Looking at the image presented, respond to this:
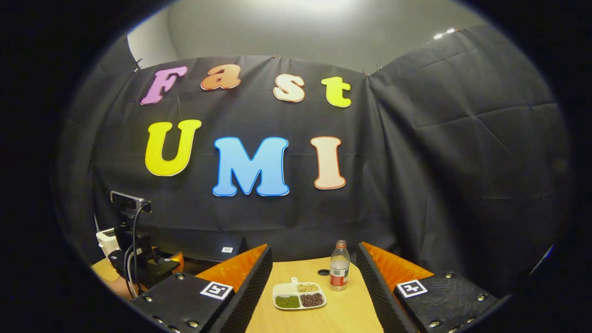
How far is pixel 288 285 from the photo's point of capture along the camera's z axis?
40.7cm

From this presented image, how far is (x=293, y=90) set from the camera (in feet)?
2.900

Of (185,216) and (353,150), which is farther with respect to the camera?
(353,150)

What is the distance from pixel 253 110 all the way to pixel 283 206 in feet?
1.746

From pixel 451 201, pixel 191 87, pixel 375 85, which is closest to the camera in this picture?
pixel 451 201

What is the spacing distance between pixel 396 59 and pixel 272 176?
47.54 inches

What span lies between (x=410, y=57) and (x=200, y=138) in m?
1.337

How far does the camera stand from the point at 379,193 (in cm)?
76.9

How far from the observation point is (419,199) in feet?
2.085

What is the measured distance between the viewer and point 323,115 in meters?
0.876

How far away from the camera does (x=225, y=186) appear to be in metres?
0.682

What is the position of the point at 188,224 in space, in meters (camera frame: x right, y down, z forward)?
(-0.471, 0.271, 0.604)

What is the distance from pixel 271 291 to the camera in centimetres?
38.6

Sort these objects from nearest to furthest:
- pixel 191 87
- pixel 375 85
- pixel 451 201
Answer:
1. pixel 451 201
2. pixel 191 87
3. pixel 375 85

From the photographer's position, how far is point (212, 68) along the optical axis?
2.629 ft

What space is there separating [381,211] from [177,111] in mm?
1177

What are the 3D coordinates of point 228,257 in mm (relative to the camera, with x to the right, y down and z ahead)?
(-173, 247, 348)

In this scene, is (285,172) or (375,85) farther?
(375,85)

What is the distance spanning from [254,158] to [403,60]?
1167 mm

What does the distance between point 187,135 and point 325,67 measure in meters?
0.990

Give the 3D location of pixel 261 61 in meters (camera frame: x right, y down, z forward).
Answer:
(-0.237, -0.756, 0.902)

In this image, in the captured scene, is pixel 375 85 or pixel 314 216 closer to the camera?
pixel 314 216

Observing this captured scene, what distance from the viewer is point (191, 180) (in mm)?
654
